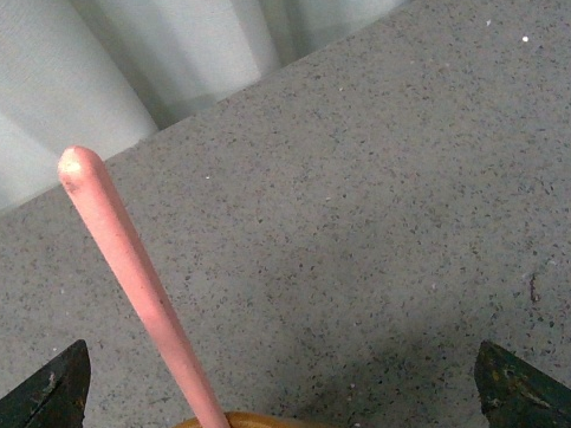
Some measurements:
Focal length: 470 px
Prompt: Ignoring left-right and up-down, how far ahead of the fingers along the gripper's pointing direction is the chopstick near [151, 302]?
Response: 0.007 metres

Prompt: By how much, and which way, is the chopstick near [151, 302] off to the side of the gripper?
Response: Left: 0.025 metres

